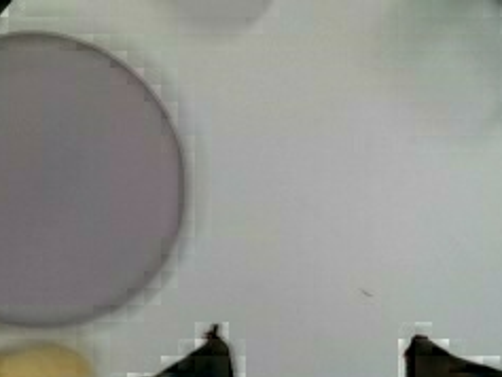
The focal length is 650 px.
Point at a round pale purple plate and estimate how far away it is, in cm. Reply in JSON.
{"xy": [37, 174], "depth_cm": 50.4}
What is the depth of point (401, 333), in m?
0.512
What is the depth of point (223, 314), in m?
0.511
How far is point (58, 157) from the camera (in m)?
0.504
